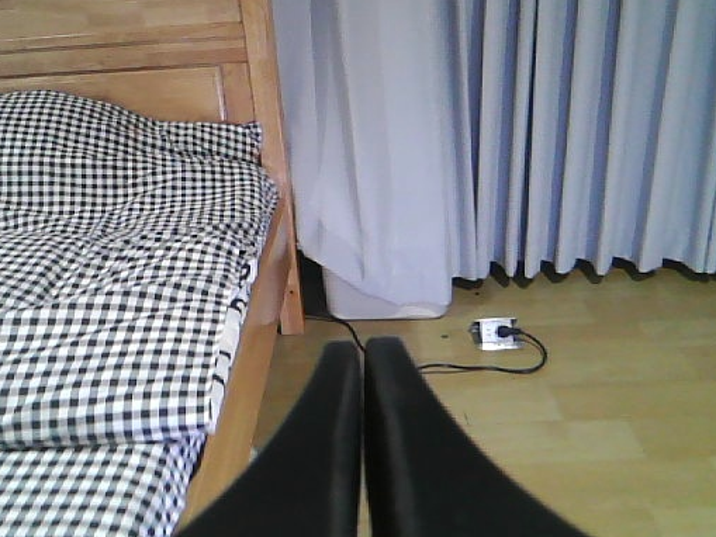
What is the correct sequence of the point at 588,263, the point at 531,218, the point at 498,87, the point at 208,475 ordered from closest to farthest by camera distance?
the point at 208,475, the point at 498,87, the point at 531,218, the point at 588,263

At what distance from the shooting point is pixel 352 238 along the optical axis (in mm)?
1736

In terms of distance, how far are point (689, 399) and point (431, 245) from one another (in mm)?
668

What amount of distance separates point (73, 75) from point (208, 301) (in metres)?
0.877

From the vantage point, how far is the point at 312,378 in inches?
4.01

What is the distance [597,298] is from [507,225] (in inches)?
12.42

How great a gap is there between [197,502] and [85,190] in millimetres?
757

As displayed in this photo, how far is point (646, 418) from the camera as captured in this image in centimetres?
150.6

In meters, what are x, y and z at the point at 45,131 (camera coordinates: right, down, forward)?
(-0.635, -0.280, 1.413)

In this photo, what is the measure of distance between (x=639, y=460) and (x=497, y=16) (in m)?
1.043

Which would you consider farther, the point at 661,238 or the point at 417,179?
the point at 661,238

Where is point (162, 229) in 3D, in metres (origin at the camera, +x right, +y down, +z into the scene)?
(-0.324, -0.065, 1.161)

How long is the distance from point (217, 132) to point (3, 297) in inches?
28.89

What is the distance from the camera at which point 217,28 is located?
4.930 feet

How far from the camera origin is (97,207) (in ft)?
4.451

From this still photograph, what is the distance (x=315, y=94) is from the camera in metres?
1.679

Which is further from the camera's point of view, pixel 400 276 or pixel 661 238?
pixel 661 238

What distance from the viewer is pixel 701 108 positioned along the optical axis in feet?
5.897

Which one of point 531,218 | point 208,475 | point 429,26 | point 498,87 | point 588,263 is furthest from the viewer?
point 588,263

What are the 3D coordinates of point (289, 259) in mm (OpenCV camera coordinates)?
(-165, -22, 1677)

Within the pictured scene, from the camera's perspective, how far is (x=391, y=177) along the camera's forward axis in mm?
1720

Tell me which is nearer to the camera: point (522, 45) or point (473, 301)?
point (522, 45)

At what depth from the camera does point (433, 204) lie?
1.734 metres
